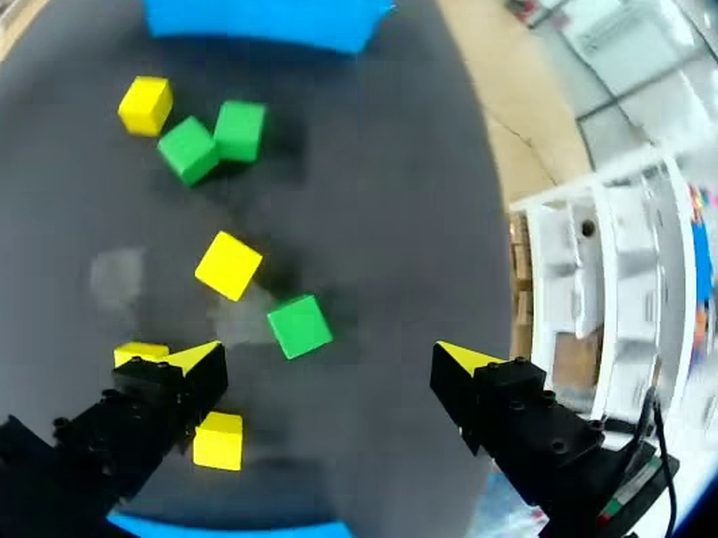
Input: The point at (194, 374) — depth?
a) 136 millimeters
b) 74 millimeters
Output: b
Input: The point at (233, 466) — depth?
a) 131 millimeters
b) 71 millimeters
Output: a
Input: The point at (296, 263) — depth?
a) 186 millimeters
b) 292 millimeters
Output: a
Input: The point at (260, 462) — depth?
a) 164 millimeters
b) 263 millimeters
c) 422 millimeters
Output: a
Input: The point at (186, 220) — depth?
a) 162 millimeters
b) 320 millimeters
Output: a
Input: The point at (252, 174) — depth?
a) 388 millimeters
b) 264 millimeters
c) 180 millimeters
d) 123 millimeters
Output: c
